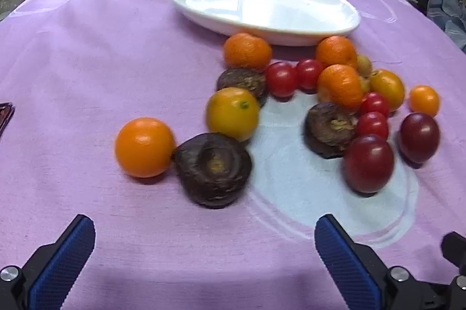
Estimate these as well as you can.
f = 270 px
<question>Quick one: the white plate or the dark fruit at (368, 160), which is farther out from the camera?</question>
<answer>white plate</answer>
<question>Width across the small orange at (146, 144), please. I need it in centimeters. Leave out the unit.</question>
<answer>3.5</answer>
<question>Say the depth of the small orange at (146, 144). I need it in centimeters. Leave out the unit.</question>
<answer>15.3</answer>
